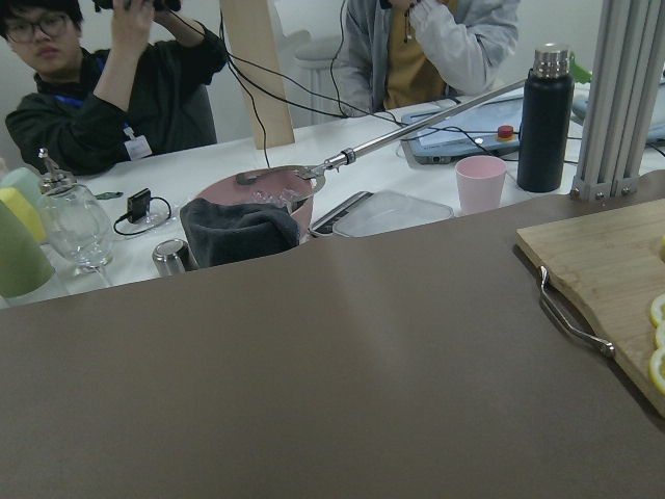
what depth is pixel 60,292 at Approximately 0.662 m.
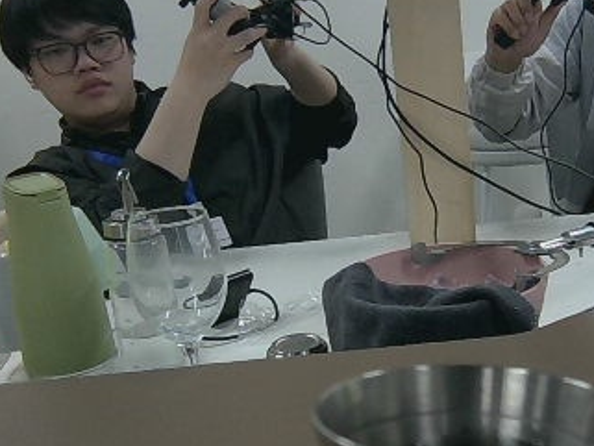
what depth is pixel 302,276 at Approximately 1.136 m.
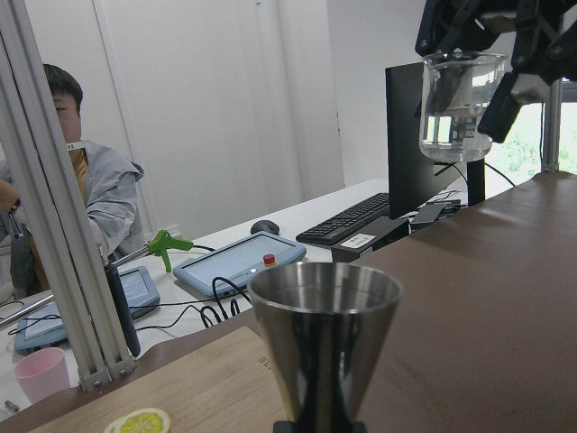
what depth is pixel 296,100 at Approximately 2.510 m.
